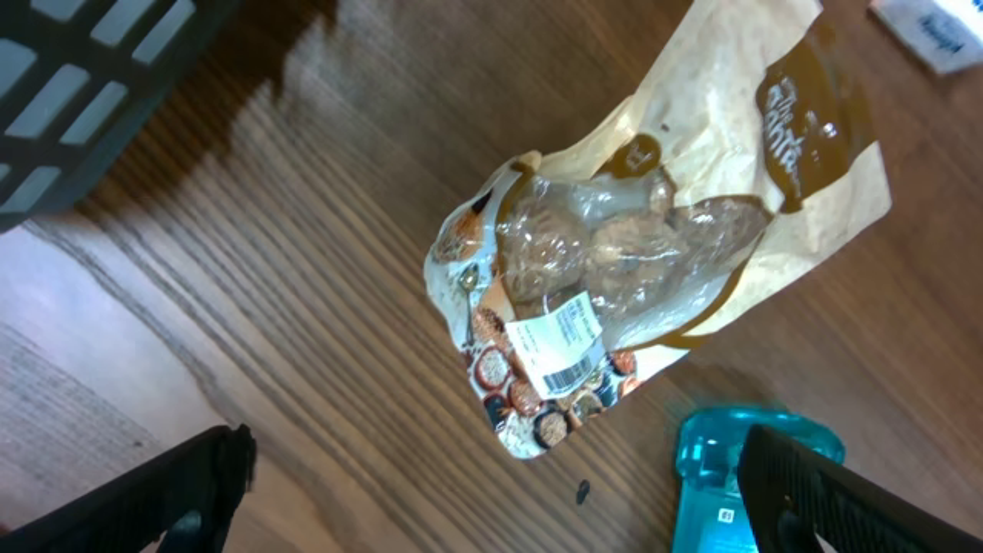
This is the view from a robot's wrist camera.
fingers to the white barcode sticker at (555, 338) how far
Approx. 0.123 meters
Along the line the hand is pointing, how far ahead of the fingertips does the snack bag at (622, 238) lie?
Approx. 0.123 meters
How far left or right should I steer the arm to line up with the snack bag at (622, 238)?
Right 0.054 meters
